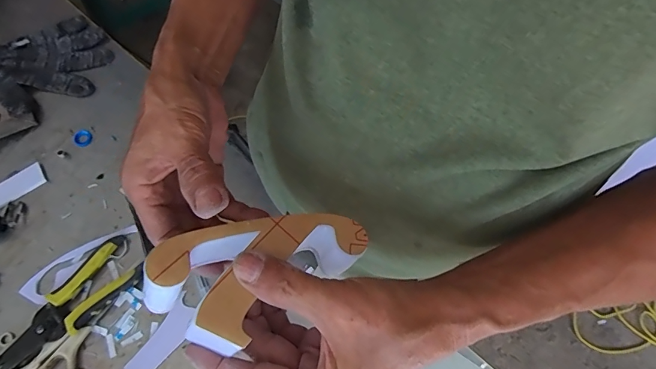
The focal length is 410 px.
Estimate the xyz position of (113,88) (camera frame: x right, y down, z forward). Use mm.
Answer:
(-303, -136, 565)

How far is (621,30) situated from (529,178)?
0.106 metres

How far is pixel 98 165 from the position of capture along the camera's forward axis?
51.9 cm

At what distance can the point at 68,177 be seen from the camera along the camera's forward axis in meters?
0.511

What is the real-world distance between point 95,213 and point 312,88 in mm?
360

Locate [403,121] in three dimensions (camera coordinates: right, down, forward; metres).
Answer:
(0.048, -0.040, 0.266)

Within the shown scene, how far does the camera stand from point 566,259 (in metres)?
0.257

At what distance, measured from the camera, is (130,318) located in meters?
0.448

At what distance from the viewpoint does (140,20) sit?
4.993 feet

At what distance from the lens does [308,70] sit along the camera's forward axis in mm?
289

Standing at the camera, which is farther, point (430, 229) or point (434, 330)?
point (430, 229)

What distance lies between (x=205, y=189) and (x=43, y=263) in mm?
370

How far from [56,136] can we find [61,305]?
0.754 feet

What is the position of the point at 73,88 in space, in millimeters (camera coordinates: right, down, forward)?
(-358, -135, 559)

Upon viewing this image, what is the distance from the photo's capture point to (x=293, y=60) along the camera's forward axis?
0.946 feet

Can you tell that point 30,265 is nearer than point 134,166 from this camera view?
No

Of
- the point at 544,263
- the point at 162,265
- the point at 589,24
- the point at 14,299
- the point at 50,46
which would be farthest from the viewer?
the point at 50,46

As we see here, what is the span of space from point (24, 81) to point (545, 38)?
0.633m

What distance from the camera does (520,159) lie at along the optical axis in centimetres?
24.8

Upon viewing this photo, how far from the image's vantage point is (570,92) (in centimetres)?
20.7

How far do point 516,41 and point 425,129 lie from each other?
0.073 meters

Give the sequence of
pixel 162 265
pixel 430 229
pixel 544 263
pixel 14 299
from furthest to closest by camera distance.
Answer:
pixel 14 299 → pixel 430 229 → pixel 544 263 → pixel 162 265

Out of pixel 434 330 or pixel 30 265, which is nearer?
pixel 434 330
